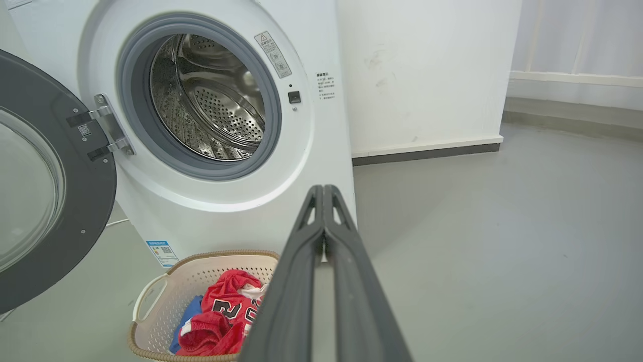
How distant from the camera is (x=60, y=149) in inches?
17.53

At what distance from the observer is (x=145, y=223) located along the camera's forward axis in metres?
0.664

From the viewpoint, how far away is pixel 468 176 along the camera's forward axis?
3.220 feet

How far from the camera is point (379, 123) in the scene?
1.083 m

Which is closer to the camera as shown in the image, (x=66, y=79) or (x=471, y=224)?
(x=66, y=79)

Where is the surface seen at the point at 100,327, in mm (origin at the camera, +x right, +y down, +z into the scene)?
(-599, 407, 650)

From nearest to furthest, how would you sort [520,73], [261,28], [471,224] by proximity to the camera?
1. [261,28]
2. [471,224]
3. [520,73]

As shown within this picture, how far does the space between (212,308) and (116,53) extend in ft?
1.851

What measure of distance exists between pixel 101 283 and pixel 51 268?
1.388ft

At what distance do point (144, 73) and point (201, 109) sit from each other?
0.387 metres

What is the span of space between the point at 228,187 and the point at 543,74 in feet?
5.465

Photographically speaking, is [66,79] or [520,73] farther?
[520,73]

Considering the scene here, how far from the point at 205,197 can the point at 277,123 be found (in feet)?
0.913

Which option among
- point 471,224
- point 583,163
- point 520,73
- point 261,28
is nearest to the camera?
point 261,28

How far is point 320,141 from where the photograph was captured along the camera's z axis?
1.645 ft

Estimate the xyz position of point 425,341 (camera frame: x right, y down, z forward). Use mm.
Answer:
(224, 341, 510)

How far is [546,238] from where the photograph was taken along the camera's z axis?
672mm

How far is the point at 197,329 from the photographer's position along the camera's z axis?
1.548ft

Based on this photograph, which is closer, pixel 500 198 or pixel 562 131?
pixel 500 198

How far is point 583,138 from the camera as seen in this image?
42.45 inches

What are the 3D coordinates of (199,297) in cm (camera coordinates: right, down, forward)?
(-29.6, 29.4, 61.1)

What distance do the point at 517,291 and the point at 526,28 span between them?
52.87 inches

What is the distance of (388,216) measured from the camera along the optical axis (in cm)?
86.0
